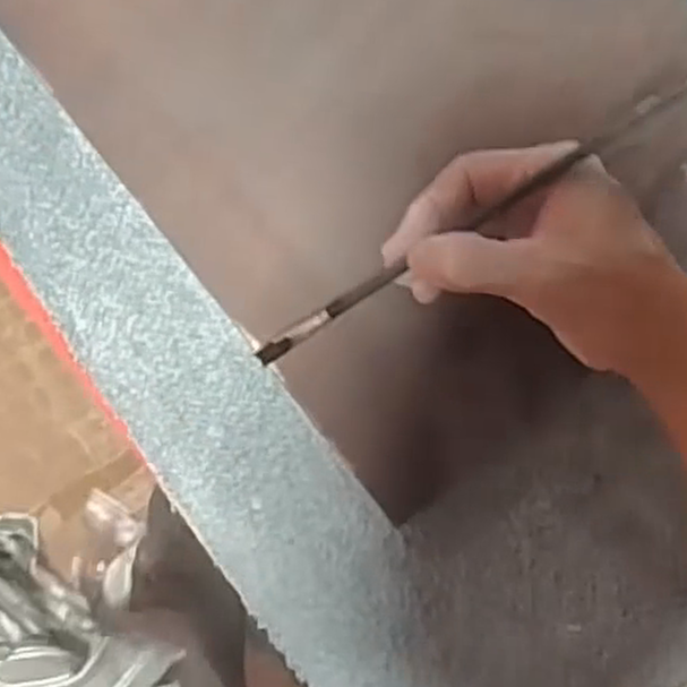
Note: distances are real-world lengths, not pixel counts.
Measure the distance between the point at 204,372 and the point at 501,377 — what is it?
0.158m

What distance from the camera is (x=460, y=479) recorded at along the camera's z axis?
1.540ft

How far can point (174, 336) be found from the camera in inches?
17.80

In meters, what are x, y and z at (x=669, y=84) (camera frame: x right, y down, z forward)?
(0.168, -0.135, 0.436)

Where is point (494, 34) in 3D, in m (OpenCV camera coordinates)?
(0.077, -0.159, 0.430)

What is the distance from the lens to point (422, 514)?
1.548 feet

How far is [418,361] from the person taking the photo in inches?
17.71

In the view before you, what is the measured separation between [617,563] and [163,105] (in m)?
0.347

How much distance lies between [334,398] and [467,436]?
0.253 ft

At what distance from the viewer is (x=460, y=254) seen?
0.349m

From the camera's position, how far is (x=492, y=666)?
48.7cm

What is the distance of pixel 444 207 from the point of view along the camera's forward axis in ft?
1.211

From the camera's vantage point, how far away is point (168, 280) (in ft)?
1.470

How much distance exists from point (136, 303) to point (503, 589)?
253 mm

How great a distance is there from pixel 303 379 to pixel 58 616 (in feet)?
0.547

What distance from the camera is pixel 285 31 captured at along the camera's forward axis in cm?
41.2

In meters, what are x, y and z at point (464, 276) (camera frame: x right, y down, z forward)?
(0.049, -0.028, 0.349)

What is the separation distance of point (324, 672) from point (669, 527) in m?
0.207
